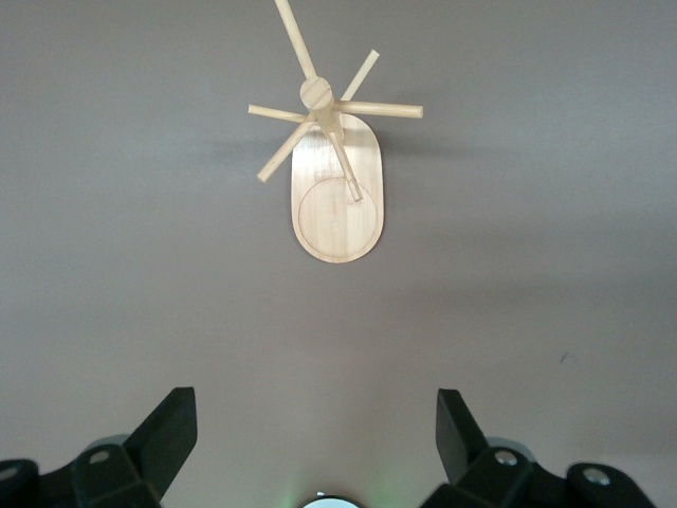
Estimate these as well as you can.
Q1. Where in the image do you see a rack, and how far from the camera (in centimetres)?
A1. (317, 100), 33.9 cm

